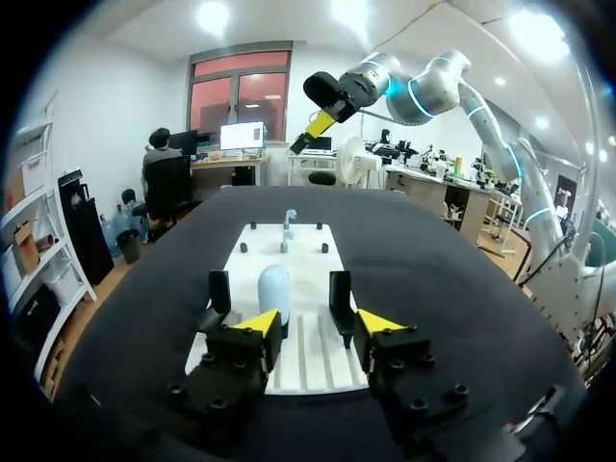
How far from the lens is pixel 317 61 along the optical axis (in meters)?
2.031

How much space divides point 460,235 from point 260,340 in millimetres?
497

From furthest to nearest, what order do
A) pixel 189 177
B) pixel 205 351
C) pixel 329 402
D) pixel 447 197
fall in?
1. pixel 447 197
2. pixel 189 177
3. pixel 205 351
4. pixel 329 402

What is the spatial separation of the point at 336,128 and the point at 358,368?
2784 millimetres

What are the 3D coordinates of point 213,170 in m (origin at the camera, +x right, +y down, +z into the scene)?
(-1.383, -0.859, 2.351)

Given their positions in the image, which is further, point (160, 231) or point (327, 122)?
point (160, 231)

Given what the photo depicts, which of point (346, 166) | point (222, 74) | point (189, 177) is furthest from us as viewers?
point (222, 74)

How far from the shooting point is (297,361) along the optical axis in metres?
0.138

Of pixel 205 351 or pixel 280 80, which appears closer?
pixel 205 351

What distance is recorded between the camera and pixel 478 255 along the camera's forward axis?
314 millimetres

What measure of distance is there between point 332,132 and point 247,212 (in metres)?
2.438

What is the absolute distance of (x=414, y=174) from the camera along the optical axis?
1.417 m

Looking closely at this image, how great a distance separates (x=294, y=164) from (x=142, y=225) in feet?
6.237

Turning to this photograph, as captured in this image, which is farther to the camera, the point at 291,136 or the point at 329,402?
the point at 291,136

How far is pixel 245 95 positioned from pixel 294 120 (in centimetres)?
87.2

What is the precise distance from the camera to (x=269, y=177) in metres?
2.585

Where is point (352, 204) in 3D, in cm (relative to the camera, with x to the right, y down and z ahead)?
(9.6, -8.3, 53.7)

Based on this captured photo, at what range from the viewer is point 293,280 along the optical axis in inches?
9.17

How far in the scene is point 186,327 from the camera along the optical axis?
6.14 inches

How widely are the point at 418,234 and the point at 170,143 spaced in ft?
9.011

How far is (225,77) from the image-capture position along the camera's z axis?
6.898ft

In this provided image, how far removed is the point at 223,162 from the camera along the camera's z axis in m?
1.808

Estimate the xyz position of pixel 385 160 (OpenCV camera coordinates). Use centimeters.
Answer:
(64.3, -70.6, 173.9)
